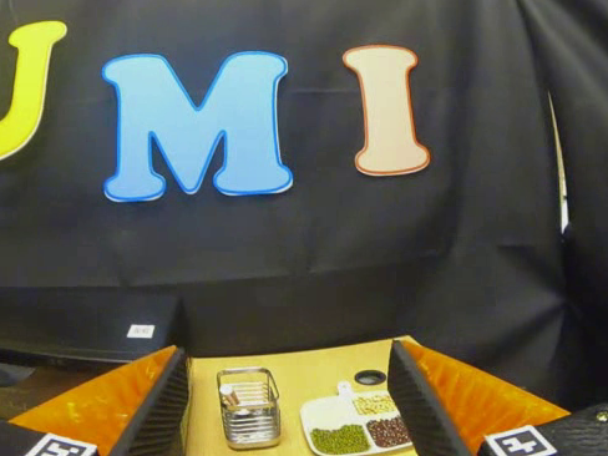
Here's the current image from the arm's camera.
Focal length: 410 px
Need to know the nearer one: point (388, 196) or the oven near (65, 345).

The oven near (65, 345).

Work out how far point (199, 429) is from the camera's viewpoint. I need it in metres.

About 0.471 metres.

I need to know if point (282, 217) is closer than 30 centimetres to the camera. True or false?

False.

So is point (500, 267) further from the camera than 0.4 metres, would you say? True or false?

True.

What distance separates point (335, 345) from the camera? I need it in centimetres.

About 73.9 centimetres.

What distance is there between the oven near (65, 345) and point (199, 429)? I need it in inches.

About 9.2 inches.

